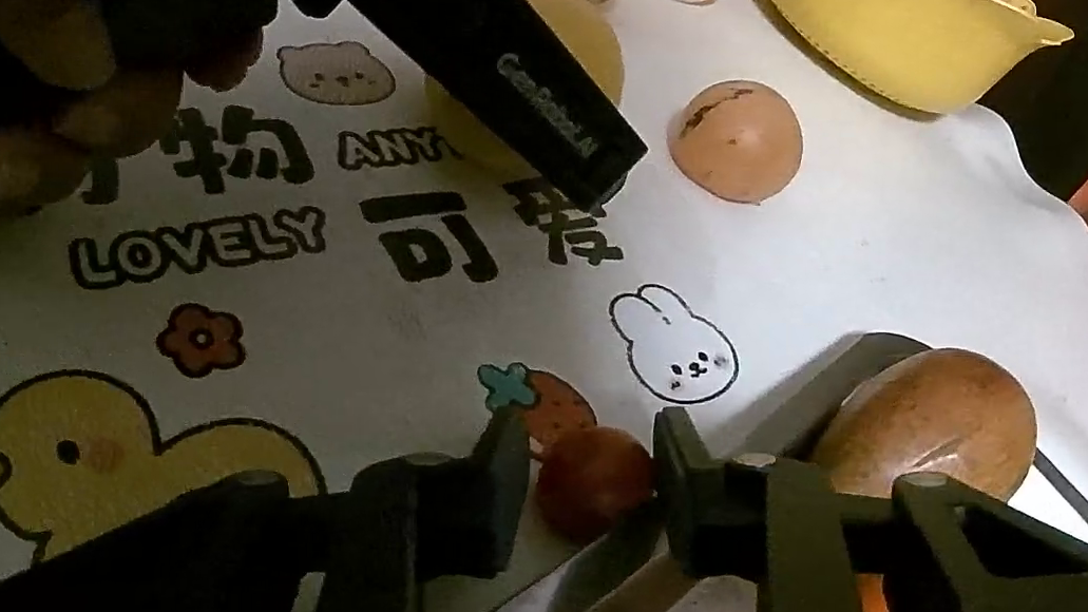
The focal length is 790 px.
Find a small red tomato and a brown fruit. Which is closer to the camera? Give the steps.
Small red tomato: pixel (595, 472), depth ~ 15.4 cm
Brown fruit: pixel (948, 409), depth ~ 17.9 cm
Compare the depths: 15.4 < 17.9
Closer to the camera: small red tomato
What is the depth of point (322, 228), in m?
0.19
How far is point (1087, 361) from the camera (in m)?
0.35
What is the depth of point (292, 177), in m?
0.20
